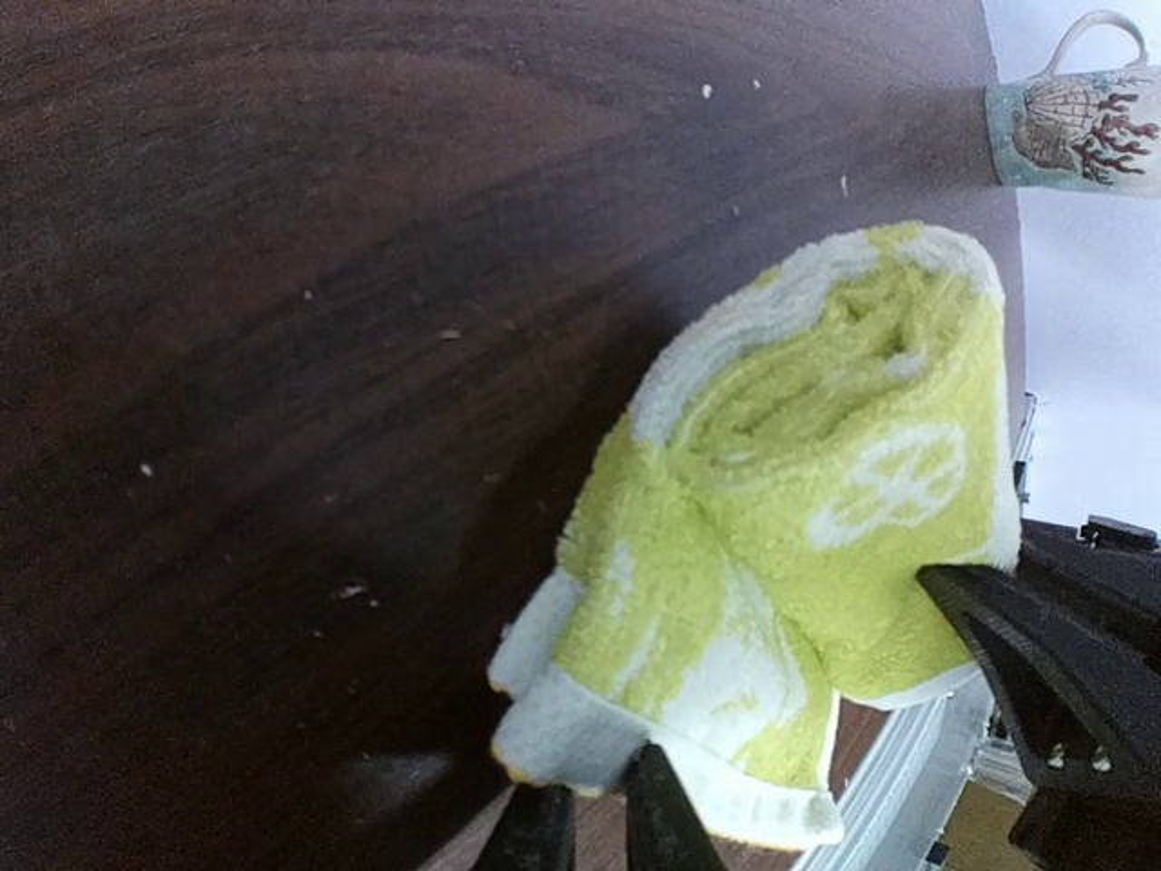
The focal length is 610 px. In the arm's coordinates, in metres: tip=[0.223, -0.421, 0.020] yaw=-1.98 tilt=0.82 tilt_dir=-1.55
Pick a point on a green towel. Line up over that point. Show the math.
Green towel: at (817, 527)
Spot straight below the gripper: (556, 742)
Gap right in the image ≈ 0.024 m
Gap up in the image ≈ 0.042 m
Image right, in the arm's axes = (cos(yaw), sin(yaw)) = (cos(-1.98), sin(-1.98)) = (-0.398, -0.917)
Image up, in the arm's axes = (-sin(yaw), cos(yaw)) = (0.917, -0.398)
Move = gap right × image right + gap up × image up = 0.024 × (-0.398, -0.917) + 0.042 × (0.917, -0.398) = (0.029, -0.039) m
New position = tip + move = (0.223, -0.421) + (0.029, -0.039) = (0.252, -0.460) m
Length of the move = √(0.029² + (-0.039)²) = 0.049 m
Lined up already (within 0.02 m)? 0.049 ≥ 0.02, so no
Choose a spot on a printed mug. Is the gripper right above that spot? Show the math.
Printed mug: at (1069, 127)
Spot straight below the gripper: (556, 742)
Gap right in the image ≈ 0.349 m
Gap up in the image ≈ 0.238 m
Image right, in the arm's axes = (cos(yaw), sin(yaw)) = (cos(-1.98), sin(-1.98)) = (-0.398, -0.917)
Image up, in the arm's axes = (-sin(yaw), cos(yaw)) = (0.917, -0.398)
Move = gap right × image right + gap up × image up = 0.349 × (-0.398, -0.917) + 0.238 × (0.917, -0.398) = (0.079, -0.415) m
New position = tip + move = (0.223, -0.421) + (0.079, -0.415) = (0.302, -0.836) m
Length of the move = √(0.079² + (-0.415)²) = 0.422 m
Lined up (within 0.02 m)? 0.422 ≥ 0.02, so no
